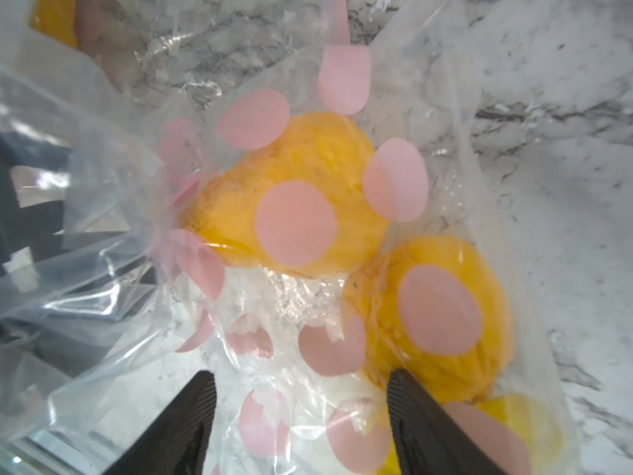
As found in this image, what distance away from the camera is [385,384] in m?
0.105

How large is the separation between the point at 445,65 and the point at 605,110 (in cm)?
6.9

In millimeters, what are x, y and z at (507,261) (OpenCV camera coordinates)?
(95, 11, 143)

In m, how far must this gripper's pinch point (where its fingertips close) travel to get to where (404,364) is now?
0.040

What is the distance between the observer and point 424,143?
139mm

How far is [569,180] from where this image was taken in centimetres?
13.3

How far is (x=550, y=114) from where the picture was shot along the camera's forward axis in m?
0.130

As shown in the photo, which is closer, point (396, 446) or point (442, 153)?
point (396, 446)

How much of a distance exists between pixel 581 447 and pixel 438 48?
205 mm

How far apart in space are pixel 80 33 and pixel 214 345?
0.684 feet

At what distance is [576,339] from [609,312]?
0.059ft

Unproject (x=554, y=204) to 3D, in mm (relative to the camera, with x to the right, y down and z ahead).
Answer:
(112, -14, 136)

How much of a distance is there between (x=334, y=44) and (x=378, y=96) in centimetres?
3.4

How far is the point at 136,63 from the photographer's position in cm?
15.5

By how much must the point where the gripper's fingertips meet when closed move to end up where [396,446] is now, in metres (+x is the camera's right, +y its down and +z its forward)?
(0.035, 0.017, -0.001)

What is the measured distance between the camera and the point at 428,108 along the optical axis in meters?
0.137

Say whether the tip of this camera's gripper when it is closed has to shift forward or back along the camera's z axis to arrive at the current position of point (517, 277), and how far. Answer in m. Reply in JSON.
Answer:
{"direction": "forward", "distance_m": 0.048}

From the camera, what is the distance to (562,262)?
14.0 cm

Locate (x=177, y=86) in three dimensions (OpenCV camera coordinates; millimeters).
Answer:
(-84, -85, 153)

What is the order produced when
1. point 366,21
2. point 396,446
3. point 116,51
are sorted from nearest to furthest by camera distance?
point 396,446
point 366,21
point 116,51

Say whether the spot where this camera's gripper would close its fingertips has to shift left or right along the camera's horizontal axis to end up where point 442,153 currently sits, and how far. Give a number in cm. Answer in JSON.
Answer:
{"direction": "right", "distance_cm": 7.0}

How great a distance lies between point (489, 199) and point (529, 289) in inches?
1.87

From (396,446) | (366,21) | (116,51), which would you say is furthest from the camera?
(116,51)

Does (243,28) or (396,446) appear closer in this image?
(396,446)

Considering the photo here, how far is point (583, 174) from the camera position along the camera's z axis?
132 millimetres

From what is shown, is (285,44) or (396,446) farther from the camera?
(285,44)

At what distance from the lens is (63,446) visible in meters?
0.223
